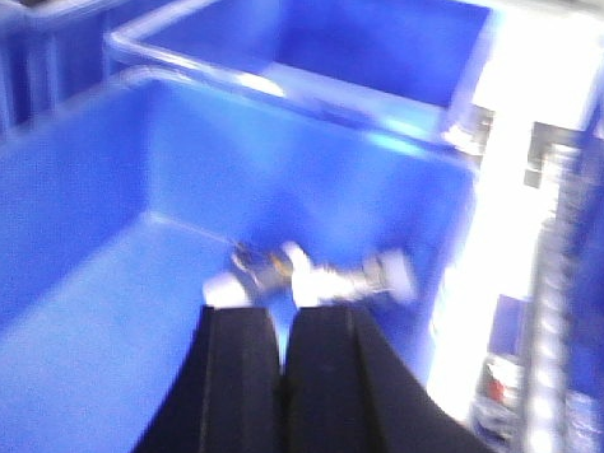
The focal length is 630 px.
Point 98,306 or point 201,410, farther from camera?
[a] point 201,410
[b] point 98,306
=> [b] point 98,306
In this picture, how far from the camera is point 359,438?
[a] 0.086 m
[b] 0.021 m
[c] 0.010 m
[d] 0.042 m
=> [a] 0.086 m
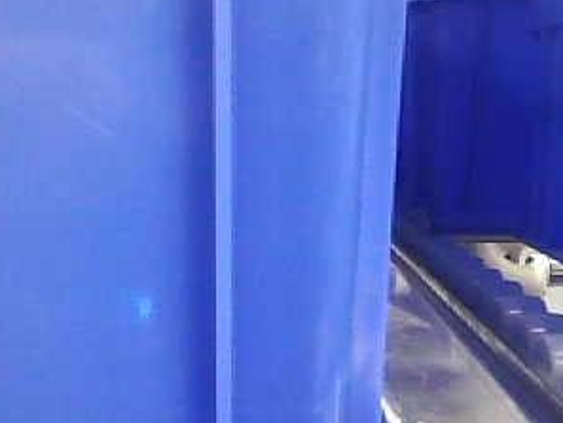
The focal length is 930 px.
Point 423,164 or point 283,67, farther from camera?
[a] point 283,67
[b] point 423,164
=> [b] point 423,164
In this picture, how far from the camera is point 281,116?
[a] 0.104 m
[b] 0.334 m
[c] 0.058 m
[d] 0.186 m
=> [d] 0.186 m
